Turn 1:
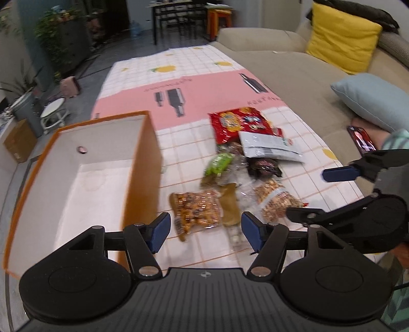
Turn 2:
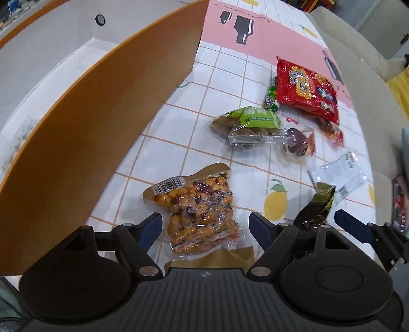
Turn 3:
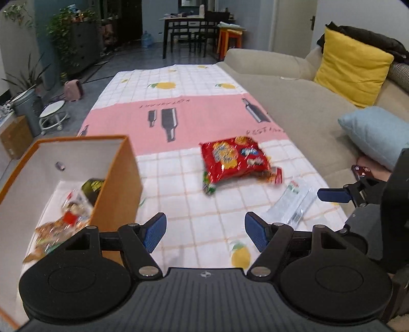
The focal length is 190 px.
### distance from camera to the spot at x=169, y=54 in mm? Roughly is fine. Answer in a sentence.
In camera coordinates, the spot at x=169, y=54 has a depth of 3038mm.

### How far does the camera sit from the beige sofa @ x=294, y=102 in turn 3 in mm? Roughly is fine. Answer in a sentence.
In camera coordinates, the beige sofa @ x=294, y=102 in turn 3 has a depth of 639mm.

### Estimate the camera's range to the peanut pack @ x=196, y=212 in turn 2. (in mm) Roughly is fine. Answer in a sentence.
The image puts the peanut pack @ x=196, y=212 in turn 2 at a depth of 157mm.

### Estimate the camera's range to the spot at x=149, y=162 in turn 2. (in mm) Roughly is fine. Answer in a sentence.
From where the picture was taken, the spot at x=149, y=162 in turn 2 is about 188mm away.

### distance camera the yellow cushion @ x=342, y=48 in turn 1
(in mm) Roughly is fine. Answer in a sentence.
Measured from the camera, the yellow cushion @ x=342, y=48 in turn 1 is 648mm away.

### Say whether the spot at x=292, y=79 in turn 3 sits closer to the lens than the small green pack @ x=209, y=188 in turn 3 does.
nope

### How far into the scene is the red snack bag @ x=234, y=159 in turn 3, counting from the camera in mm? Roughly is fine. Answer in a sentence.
The red snack bag @ x=234, y=159 in turn 3 lies at roughly 342mm from the camera.

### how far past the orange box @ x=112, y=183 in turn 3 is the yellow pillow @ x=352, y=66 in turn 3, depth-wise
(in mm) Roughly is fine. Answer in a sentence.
The yellow pillow @ x=352, y=66 in turn 3 sits deeper in the scene than the orange box @ x=112, y=183 in turn 3, by 433mm.

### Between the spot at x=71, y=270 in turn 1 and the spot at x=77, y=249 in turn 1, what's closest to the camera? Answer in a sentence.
Measured from the camera, the closer of the spot at x=71, y=270 in turn 1 and the spot at x=77, y=249 in turn 1 is the spot at x=71, y=270 in turn 1.

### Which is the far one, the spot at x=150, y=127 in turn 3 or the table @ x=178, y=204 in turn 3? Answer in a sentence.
Of the pair the spot at x=150, y=127 in turn 3 and the table @ x=178, y=204 in turn 3, the one farther out is the spot at x=150, y=127 in turn 3.

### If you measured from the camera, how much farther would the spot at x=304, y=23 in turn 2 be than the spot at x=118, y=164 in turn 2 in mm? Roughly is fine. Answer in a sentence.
Compared with the spot at x=118, y=164 in turn 2, the spot at x=304, y=23 in turn 2 is farther from the lens by 328mm.

